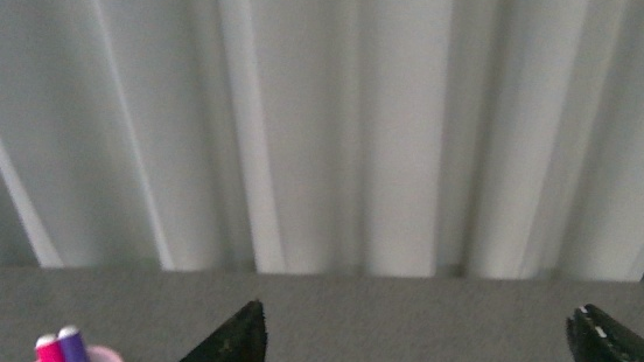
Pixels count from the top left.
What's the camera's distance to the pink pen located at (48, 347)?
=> ~36.3 centimeters
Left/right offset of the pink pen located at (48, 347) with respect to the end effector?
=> Left 26.5 centimeters
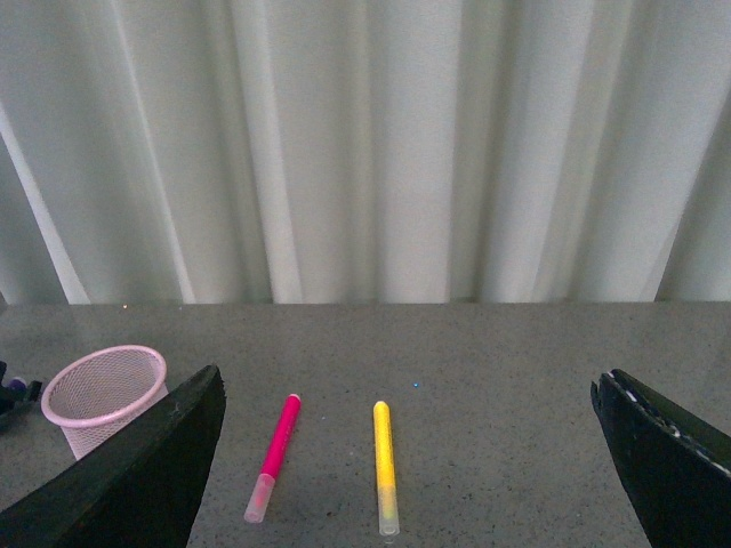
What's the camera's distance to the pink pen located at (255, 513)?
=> ~36.1 centimeters
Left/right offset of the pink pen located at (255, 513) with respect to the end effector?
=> Left 9.7 centimeters
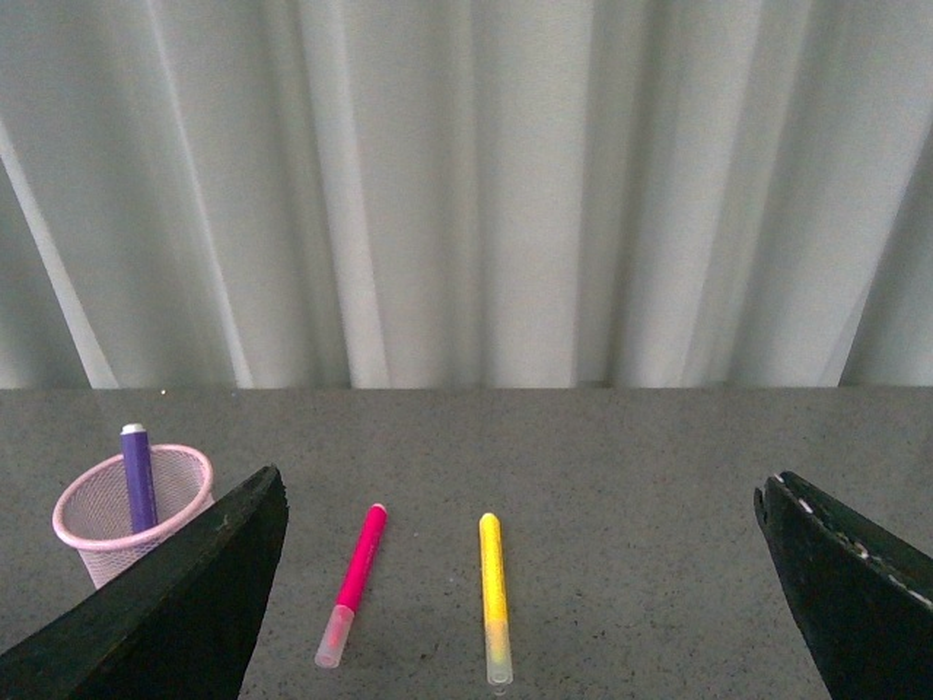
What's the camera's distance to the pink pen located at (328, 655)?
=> ~36.0 centimeters
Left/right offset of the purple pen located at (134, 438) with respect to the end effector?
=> Left 22.5 centimeters
